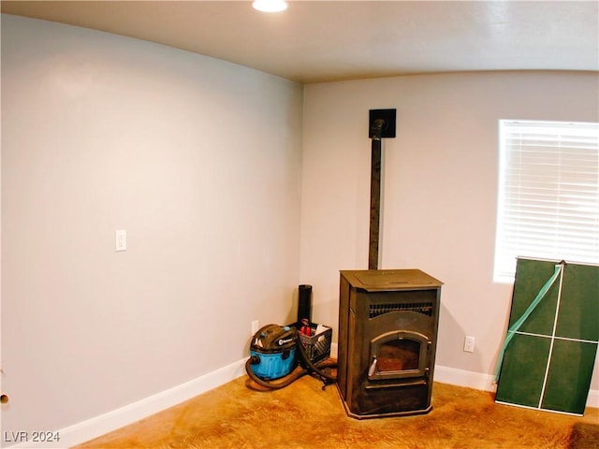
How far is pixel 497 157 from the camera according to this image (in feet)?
9.84

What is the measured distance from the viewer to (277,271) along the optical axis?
348cm

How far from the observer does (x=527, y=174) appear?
2.98 meters

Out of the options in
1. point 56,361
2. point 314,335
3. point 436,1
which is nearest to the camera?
point 436,1

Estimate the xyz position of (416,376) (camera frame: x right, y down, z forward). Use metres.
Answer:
(0.72, 0.93, 2.69)

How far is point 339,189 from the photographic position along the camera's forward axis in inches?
137

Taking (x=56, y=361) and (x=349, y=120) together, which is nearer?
(x=56, y=361)

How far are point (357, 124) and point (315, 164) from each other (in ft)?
1.49

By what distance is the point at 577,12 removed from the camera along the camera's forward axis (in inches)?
72.2

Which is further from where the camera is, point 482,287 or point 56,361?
point 482,287

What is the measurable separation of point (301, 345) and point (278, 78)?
202 cm

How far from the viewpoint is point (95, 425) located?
2410 mm

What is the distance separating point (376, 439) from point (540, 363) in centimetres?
124

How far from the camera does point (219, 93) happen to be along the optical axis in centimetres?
289

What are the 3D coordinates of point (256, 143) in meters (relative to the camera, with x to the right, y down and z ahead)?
(-0.31, -0.59, 3.18)

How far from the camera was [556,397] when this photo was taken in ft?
9.29

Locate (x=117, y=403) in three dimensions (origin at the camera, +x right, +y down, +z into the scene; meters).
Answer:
(-1.04, 1.03, 2.51)

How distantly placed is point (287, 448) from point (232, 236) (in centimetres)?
139

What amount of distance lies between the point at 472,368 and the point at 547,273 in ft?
2.79

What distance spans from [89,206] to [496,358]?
2.81 m

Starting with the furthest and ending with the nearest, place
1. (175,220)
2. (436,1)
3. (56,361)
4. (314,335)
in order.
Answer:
(314,335) > (175,220) > (56,361) > (436,1)

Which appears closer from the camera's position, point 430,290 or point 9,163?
point 9,163

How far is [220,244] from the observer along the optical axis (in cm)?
299
